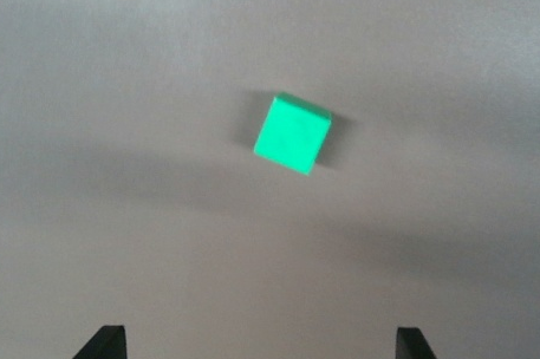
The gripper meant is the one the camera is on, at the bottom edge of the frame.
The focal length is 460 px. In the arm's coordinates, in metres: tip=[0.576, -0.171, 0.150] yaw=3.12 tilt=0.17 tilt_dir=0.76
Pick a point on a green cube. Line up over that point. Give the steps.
Green cube: pixel (292, 134)
Going straight down, the gripper lands at: (302, 225)
Gap right in the image ≈ -0.002 m
Gap up in the image ≈ 0.067 m
Image right, in the arm's axes = (cos(yaw), sin(yaw)) = (cos(3.12), sin(3.12)) = (-1.000, 0.022)
Image up, in the arm's axes = (-sin(yaw), cos(yaw)) = (-0.022, -1.000)
Move = gap right × image right + gap up × image up = -0.002 × (-1.000, 0.022) + 0.067 × (-0.022, -1.000) = (0.001, -0.067) m
Target = tip + move = (0.576, -0.171) + (0.001, -0.067) = (0.577, -0.238) m
Length of the move = √(0.001² + (-0.067)²) = 0.067 m
Lined up before moving (within 0.02 m)? 0.067 ≥ 0.02, so no
